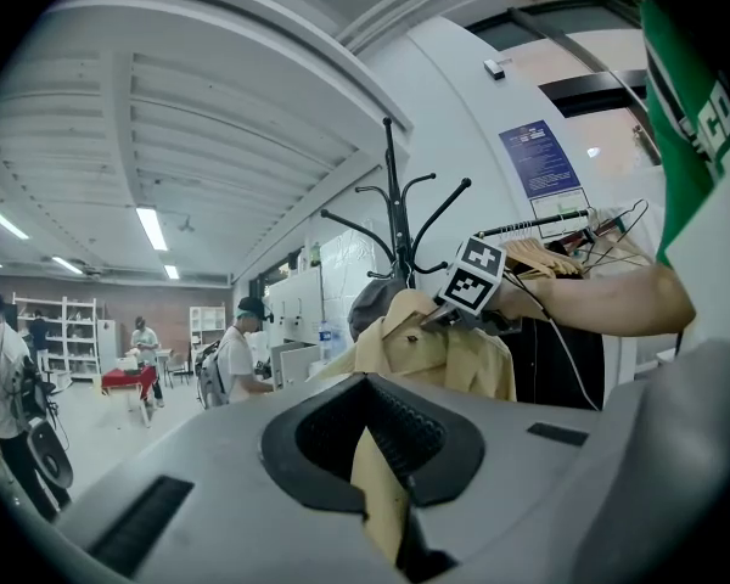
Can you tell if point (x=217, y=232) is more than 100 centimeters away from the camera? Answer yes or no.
Yes
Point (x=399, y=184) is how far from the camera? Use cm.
About 120.4 centimeters
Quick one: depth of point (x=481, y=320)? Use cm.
About 24.8 centimeters
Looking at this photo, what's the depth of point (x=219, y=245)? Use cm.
About 269.7 centimeters
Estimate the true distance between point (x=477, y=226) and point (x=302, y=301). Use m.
About 1.147 meters
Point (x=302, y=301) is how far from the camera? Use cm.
About 118.3 centimeters
